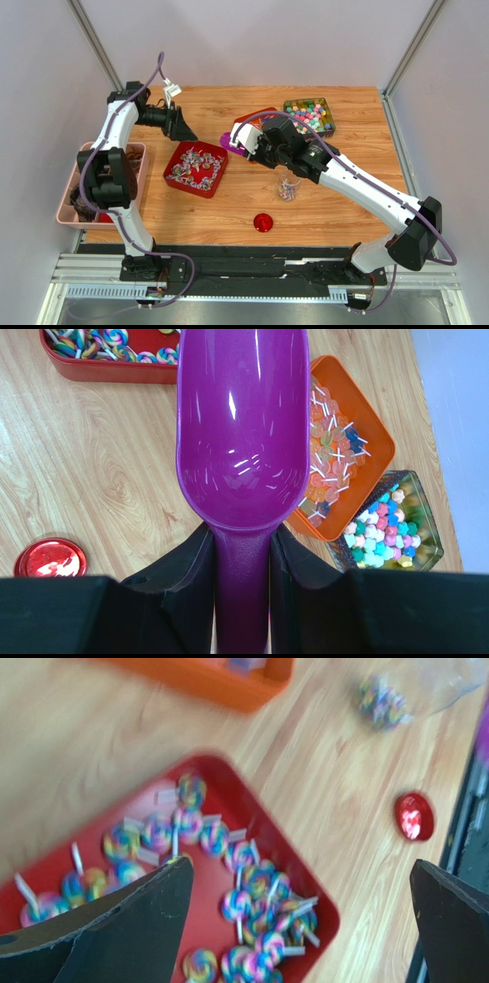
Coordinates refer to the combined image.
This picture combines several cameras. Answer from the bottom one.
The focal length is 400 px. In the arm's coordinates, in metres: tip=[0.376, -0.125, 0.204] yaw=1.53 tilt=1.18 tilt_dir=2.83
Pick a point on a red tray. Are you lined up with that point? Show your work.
Red tray: pixel (0, 913)
Going straight down, the gripper lands at: (167, 891)
Offset right in the picture ≈ -0.104 m
Offset up in the picture ≈ -0.019 m
Picture right, in the arm's axes = (cos(yaw), sin(yaw)) = (cos(1.53), sin(1.53)) = (0.041, 0.999)
Picture up, in the arm's axes = (-sin(yaw), cos(yaw)) = (-0.999, 0.041)
Move = offset right * picture right + offset up * picture up = -0.104 * (0.041, 0.999) + (-0.019) * (-0.999, 0.041) = (0.015, -0.105) m
New position = tip + move = (0.376, -0.125) + (0.015, -0.105) = (0.391, -0.230) m
Distance to move = sqrt(0.015^2 + (-0.105)^2) = 0.106 m
Lined up (within 0.02 m)? 0.106 >= 0.02, so no
